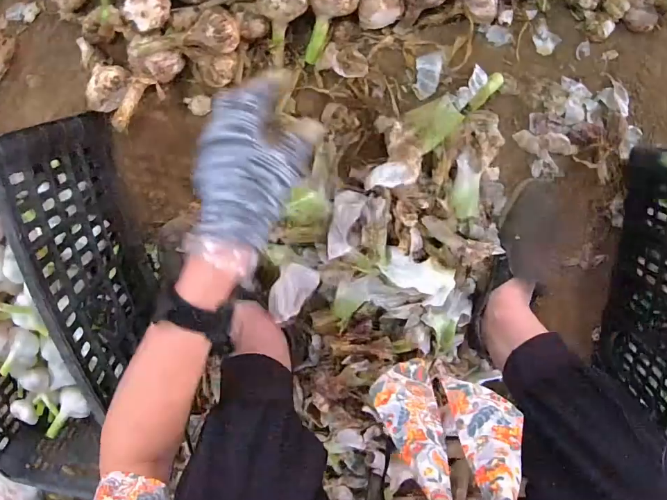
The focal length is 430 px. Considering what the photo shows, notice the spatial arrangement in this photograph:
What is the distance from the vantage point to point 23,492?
0.707m

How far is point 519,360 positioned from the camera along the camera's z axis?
43.9 centimetres

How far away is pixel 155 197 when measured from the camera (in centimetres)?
50.4

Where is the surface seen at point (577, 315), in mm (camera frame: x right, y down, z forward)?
(379, 111, 581)

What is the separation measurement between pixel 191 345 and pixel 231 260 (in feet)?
0.255

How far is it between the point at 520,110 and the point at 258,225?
1.225ft

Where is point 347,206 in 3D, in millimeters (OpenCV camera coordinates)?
(15, -48, 478)

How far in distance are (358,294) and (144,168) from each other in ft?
1.009

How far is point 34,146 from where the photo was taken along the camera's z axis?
322 mm

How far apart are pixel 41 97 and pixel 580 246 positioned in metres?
0.779

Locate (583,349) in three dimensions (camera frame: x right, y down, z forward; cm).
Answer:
(41.2, 17.4, 60.4)

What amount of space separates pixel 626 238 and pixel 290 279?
1.619 feet

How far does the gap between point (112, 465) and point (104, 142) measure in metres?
0.358

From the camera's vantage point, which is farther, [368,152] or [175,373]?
[368,152]

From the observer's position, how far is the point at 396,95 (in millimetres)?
474

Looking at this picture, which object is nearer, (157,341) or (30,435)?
(157,341)

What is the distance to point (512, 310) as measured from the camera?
47.0 centimetres

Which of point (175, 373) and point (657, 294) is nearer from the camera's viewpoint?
point (175, 373)

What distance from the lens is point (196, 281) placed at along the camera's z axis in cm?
29.6

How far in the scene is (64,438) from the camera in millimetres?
507

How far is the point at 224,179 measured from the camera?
0.292 meters
